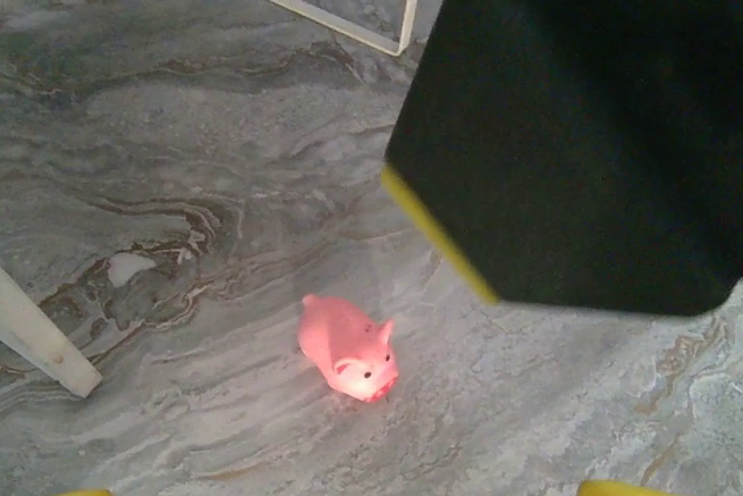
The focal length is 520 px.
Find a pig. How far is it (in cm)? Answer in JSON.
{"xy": [349, 349], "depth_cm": 20.6}
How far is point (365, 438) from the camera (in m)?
0.215
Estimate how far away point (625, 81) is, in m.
0.068
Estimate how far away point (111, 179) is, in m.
0.277
